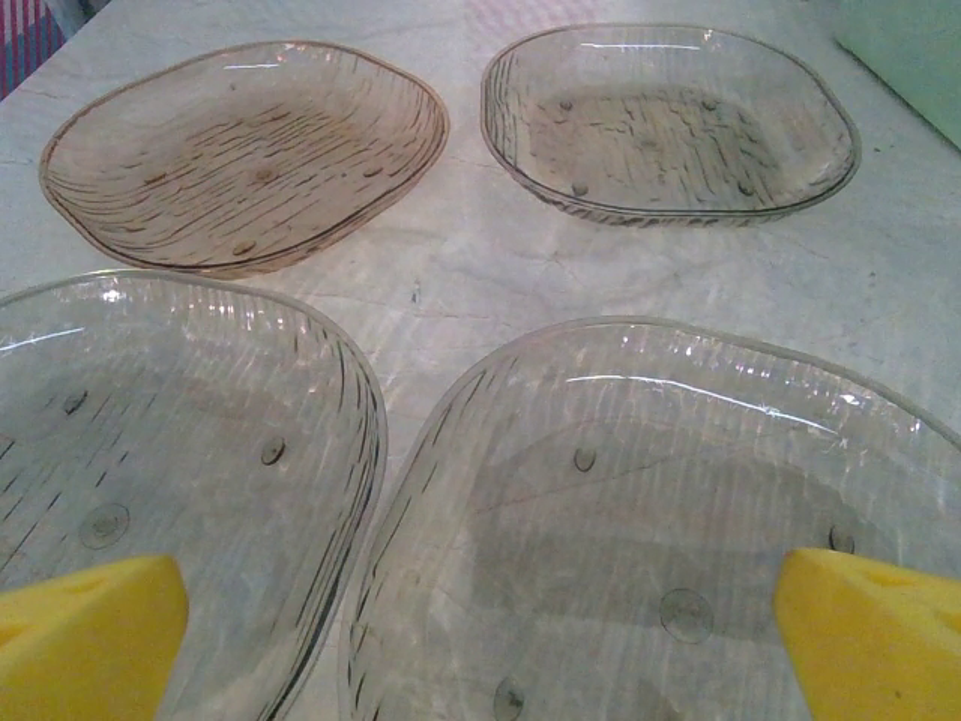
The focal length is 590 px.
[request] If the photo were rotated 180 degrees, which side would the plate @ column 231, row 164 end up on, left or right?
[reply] right
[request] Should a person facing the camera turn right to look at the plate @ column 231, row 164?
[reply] yes
